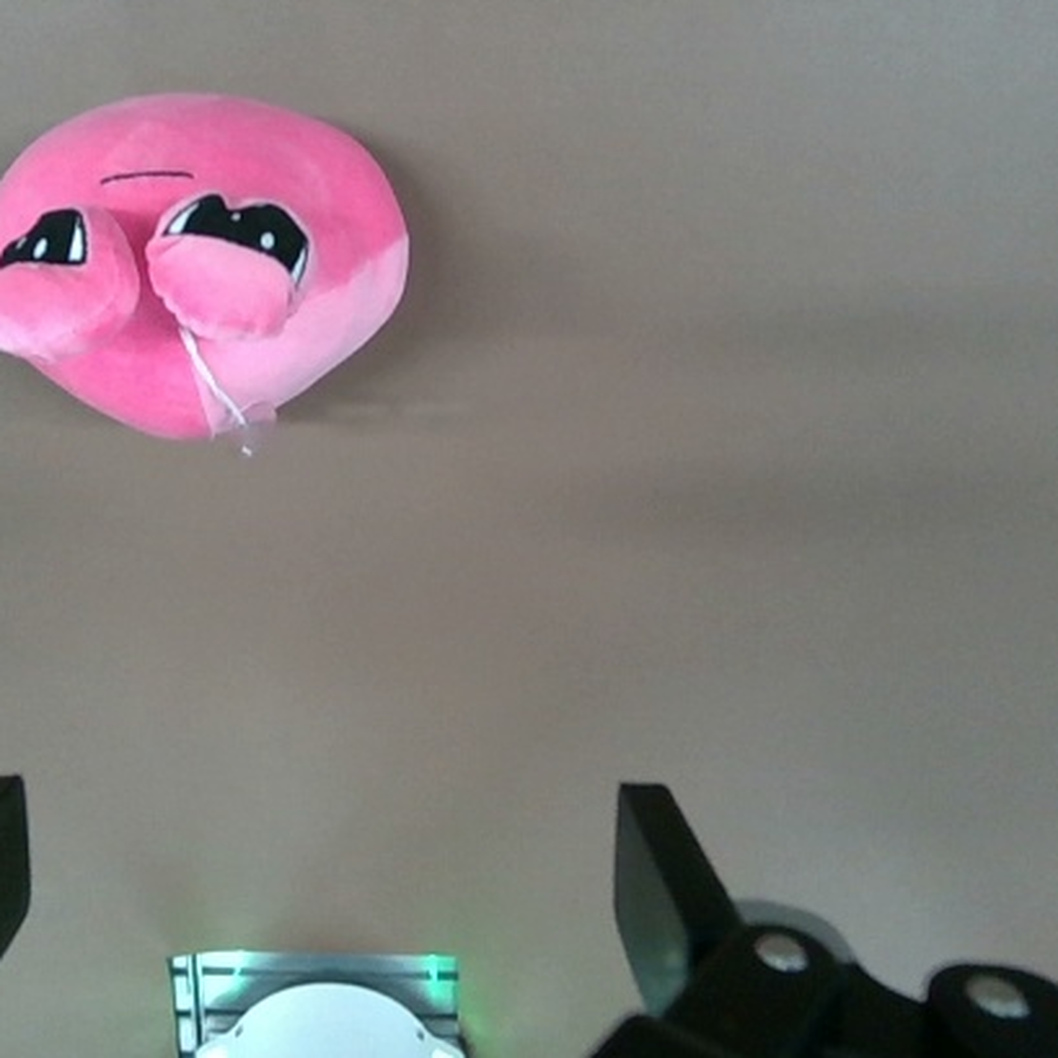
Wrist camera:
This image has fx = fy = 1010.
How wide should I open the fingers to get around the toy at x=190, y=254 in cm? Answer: 16.2
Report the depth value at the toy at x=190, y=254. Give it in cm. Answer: 32.8
